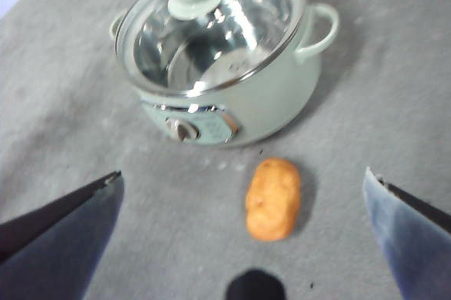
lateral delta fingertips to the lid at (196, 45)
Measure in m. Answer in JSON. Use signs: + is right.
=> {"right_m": -0.082}
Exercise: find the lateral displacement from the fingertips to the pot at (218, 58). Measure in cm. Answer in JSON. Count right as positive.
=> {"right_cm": -5.0}
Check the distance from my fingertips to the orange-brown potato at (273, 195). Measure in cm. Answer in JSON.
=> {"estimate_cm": 24.6}
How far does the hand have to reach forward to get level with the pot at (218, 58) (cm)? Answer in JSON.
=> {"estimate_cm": 42.3}
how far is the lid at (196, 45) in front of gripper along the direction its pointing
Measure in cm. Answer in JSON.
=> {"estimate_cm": 41.3}
